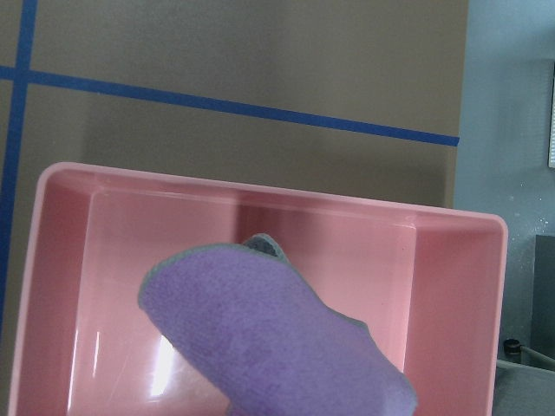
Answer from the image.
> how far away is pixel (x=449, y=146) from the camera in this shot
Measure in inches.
16.3 inches
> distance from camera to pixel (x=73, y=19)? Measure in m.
0.321 meters
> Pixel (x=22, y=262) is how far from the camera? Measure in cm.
31.2 centimeters
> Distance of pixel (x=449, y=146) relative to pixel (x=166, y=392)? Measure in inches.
14.0 inches
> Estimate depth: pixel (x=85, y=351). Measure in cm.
32.2 centimeters
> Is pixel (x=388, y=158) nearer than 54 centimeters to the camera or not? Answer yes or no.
yes
